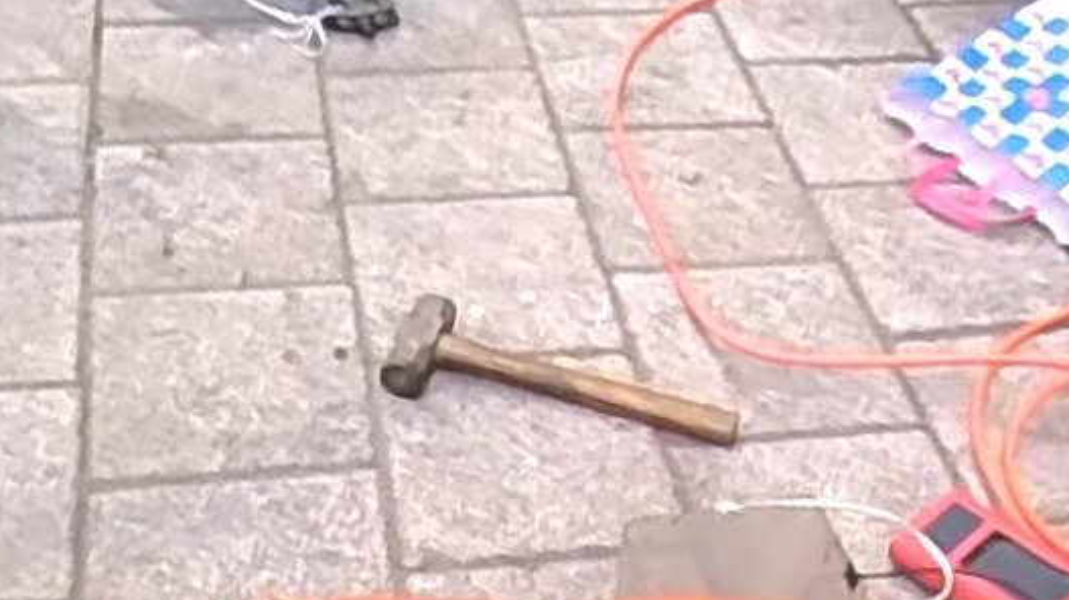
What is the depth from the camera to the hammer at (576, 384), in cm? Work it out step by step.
Opposite edges: (381, 362), (739, 418)
Physical span across the line of sight ≈ 32.6 cm
Apparent span = √((739 - 381)² + (418 - 362)²) = 362 px
Focal length ≈ 1450 px
Depth = focal length · physical span / apparent span = 1450 · 32.6 / 362 = 130.6 cm
